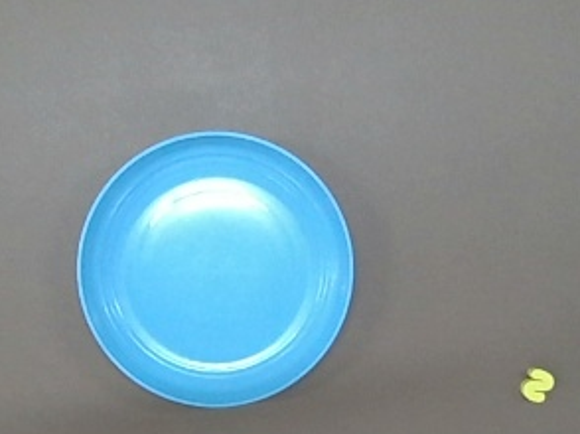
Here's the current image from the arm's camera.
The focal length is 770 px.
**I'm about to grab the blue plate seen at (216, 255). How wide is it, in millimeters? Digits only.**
196

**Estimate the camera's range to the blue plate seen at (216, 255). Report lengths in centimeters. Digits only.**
56.2

